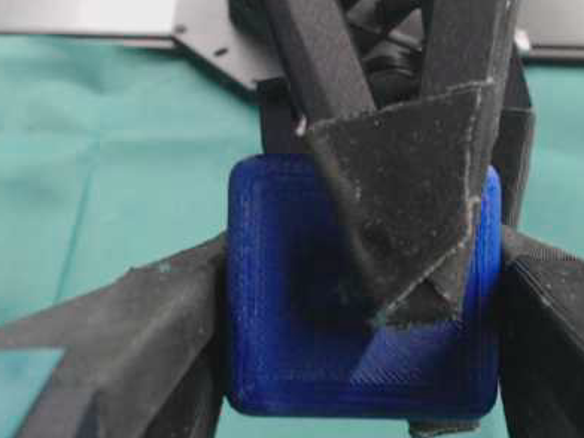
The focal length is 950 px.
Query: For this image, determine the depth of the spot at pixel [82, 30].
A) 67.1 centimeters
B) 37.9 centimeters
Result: A
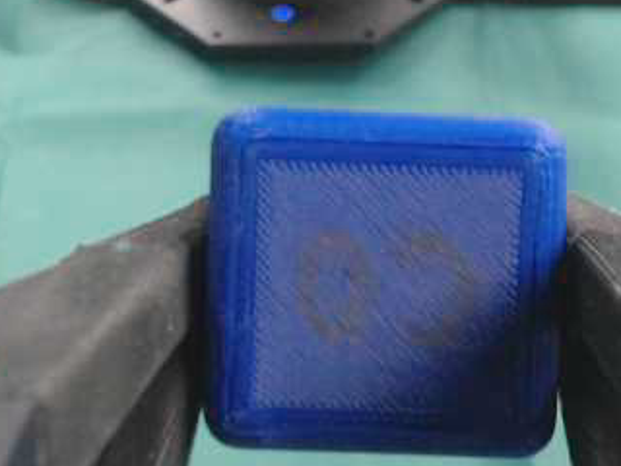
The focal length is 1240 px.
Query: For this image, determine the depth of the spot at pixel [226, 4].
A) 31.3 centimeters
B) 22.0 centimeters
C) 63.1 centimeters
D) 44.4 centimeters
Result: C
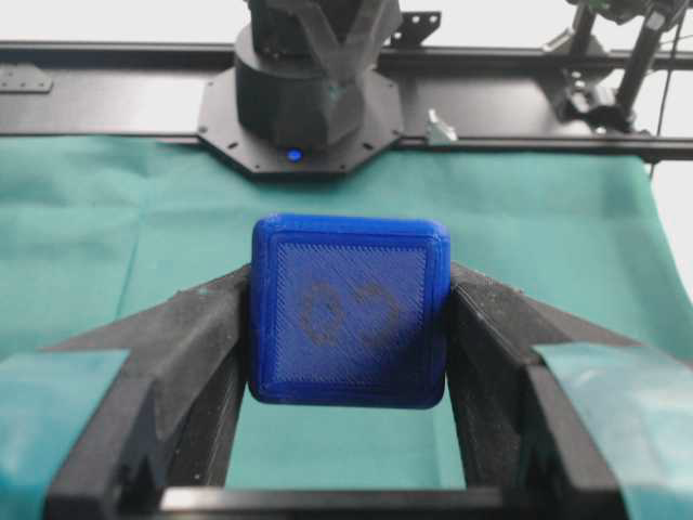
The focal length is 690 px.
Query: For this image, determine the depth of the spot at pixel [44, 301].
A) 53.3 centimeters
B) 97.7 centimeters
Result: A
